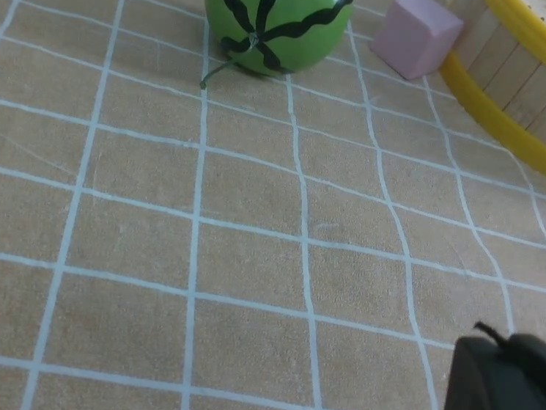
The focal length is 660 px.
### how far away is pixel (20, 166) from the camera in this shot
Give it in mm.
Looks like 250 mm.

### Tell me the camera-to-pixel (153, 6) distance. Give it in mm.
Somewhere near 360 mm.

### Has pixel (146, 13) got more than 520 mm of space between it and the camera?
no

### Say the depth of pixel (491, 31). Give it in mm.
Depth: 403 mm.

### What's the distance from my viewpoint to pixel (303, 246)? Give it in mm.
About 280 mm from the camera.

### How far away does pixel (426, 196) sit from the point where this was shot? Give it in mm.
Maybe 339 mm.

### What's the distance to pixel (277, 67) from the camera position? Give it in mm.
That's 334 mm.

